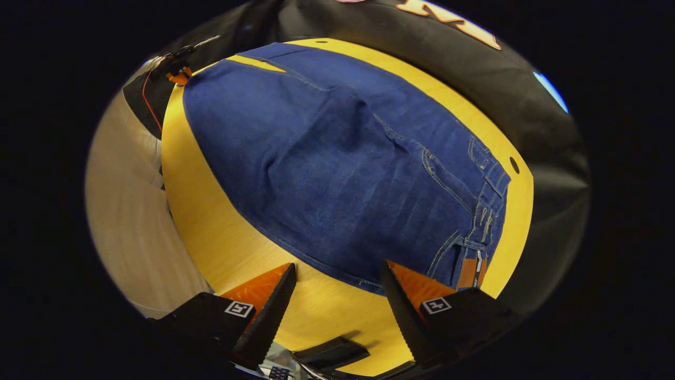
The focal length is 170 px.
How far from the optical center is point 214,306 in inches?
2.49

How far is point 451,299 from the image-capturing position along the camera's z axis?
69 millimetres

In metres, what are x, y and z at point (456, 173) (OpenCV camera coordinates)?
(0.194, -0.059, 0.216)

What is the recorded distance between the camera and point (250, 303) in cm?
8.1

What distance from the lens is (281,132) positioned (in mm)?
206

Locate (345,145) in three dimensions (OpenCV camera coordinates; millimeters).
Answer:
(17, -89, 211)

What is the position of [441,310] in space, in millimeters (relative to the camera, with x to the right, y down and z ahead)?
(57, 62, 61)

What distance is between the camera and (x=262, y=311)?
7.6 centimetres

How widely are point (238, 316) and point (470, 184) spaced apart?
324 millimetres

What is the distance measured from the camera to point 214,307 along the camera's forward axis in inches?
2.42

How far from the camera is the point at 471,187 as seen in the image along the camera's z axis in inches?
8.29

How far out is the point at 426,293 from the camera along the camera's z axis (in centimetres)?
9.0

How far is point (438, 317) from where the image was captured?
0.056 m
